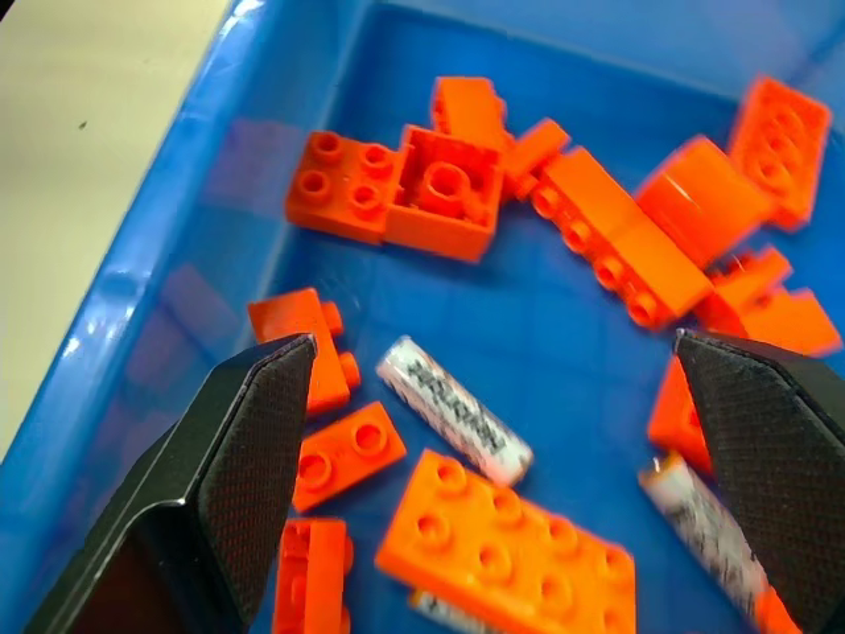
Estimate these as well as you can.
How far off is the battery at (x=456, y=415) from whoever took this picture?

I'd say 13.7 centimetres.

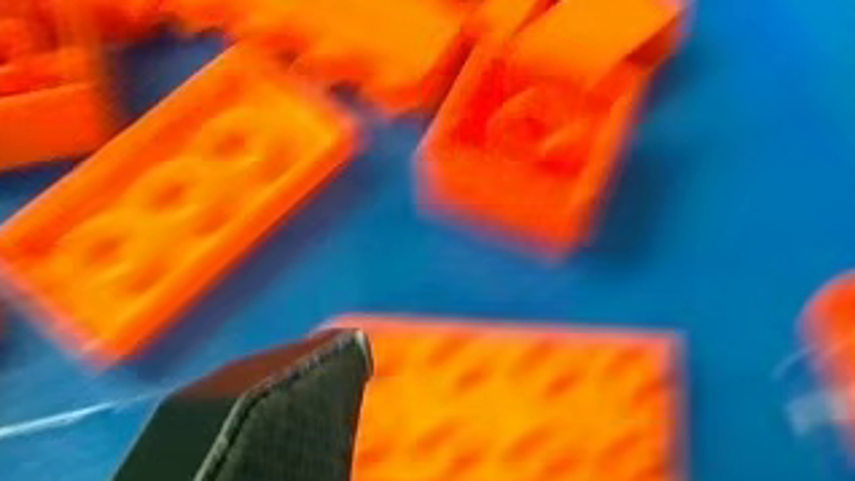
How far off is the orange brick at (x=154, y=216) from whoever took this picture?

I'd say 18.4 centimetres.

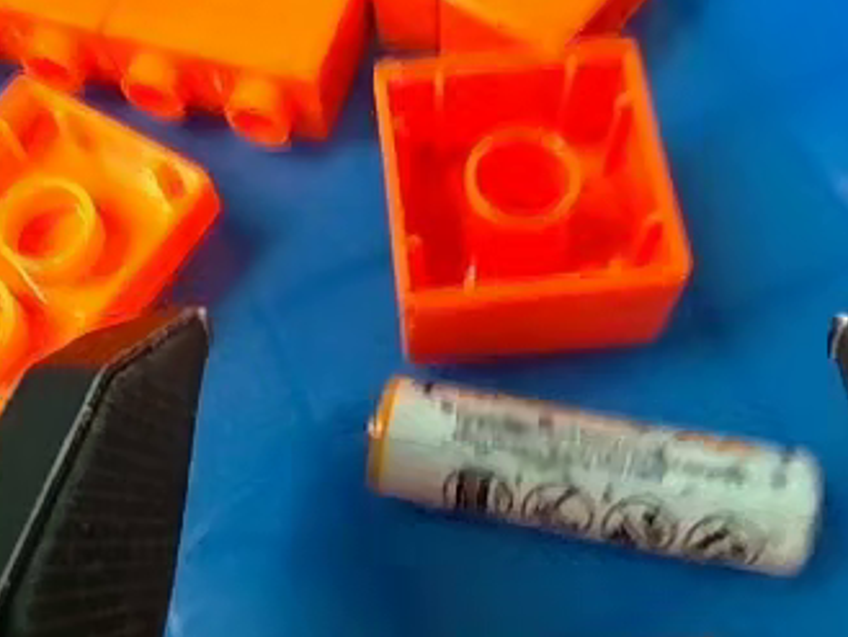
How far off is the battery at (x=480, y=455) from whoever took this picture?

I'd say 10.7 centimetres.

